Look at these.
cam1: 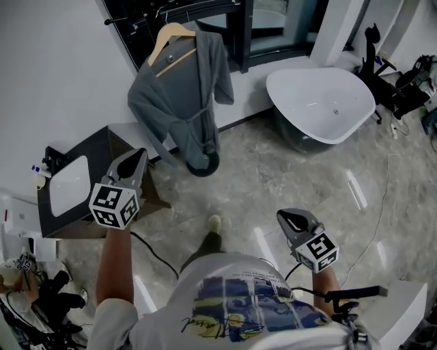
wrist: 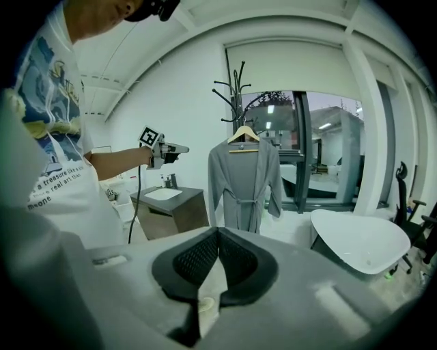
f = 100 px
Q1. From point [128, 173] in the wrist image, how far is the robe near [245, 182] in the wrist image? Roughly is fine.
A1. Looks like 1.71 metres.

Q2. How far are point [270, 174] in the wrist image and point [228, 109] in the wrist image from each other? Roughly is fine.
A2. Straight line: 0.70 metres.

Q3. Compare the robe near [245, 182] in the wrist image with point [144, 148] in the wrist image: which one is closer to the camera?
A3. Point [144, 148] in the wrist image is nearer the lens.

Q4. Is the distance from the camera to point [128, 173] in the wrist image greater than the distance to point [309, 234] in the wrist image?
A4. Yes

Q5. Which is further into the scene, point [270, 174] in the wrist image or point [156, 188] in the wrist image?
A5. Farther: point [156, 188] in the wrist image

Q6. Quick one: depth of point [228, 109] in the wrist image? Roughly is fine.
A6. Point [228, 109] in the wrist image sits about 0.88 metres away.

